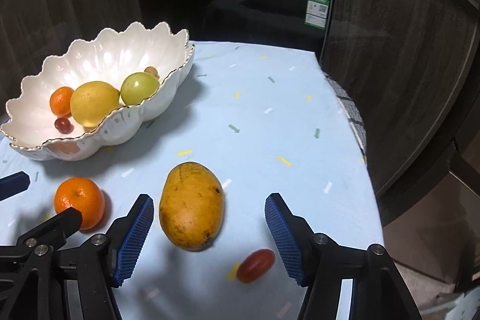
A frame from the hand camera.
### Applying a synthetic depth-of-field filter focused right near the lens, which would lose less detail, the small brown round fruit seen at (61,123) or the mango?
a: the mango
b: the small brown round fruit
a: the mango

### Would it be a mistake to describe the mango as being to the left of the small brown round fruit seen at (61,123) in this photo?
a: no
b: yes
b: yes

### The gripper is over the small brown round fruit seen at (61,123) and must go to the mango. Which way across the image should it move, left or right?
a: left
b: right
b: right

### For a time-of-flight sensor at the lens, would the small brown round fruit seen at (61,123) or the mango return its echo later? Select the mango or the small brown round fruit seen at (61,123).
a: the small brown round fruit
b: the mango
a: the small brown round fruit

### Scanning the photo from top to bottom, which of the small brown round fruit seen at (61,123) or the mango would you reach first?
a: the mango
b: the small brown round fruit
b: the small brown round fruit

